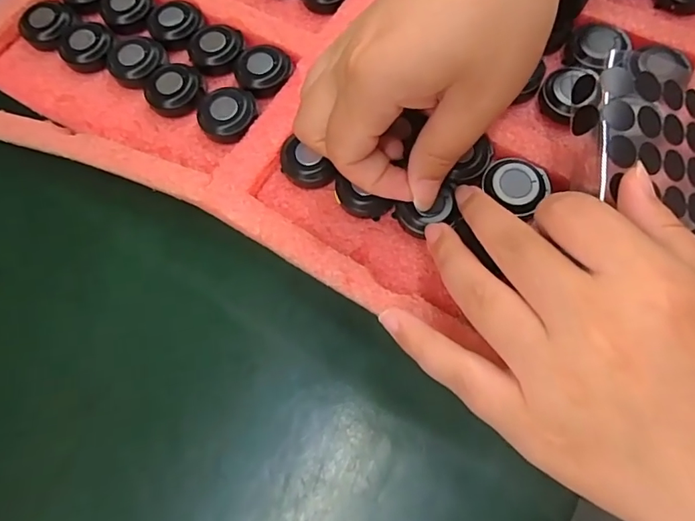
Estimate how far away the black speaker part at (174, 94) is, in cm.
26.5
